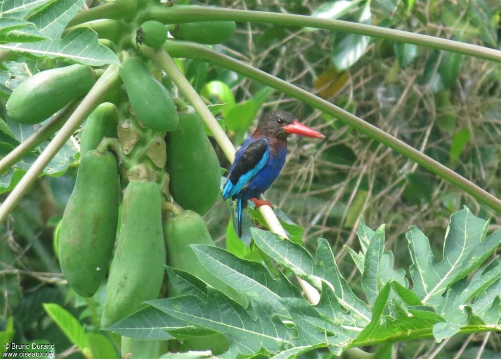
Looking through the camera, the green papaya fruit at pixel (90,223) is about 1.89 m away.
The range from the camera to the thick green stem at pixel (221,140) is 2.03 m.
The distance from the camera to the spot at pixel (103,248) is 1.90 m.
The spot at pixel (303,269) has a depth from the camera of 1.87 m.
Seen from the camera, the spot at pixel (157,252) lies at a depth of 1.88 m.
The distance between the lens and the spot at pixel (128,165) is 1.98 m.
